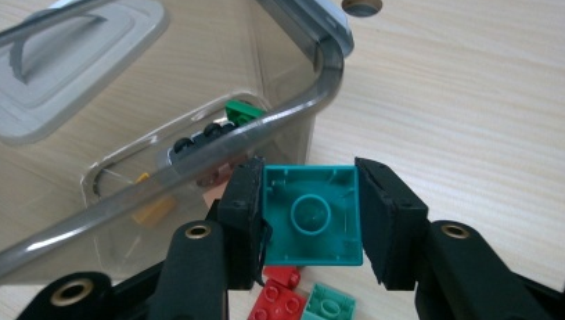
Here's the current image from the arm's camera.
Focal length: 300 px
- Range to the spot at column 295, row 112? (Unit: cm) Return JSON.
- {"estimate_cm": 14.4}
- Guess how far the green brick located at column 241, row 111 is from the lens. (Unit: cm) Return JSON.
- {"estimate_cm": 25.5}
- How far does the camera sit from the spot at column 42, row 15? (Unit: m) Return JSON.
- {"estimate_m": 0.199}
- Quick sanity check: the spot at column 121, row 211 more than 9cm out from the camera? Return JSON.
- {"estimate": true}
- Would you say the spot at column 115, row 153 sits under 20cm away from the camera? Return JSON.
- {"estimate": false}
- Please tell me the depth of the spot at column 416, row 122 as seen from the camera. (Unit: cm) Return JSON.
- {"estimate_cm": 28.5}
